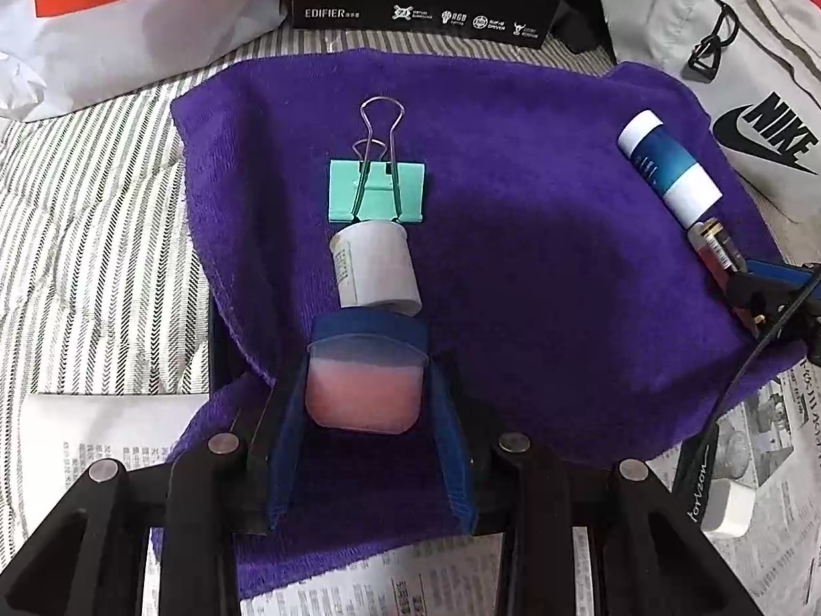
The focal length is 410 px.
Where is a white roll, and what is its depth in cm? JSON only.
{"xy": [373, 269], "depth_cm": 14.1}
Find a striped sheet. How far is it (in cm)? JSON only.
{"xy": [62, 233], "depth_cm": 17.1}
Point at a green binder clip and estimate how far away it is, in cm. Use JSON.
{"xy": [377, 190], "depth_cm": 17.5}
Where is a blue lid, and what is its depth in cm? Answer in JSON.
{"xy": [369, 328], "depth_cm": 11.4}
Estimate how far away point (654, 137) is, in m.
0.200
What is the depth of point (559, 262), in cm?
18.2
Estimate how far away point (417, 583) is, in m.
0.114
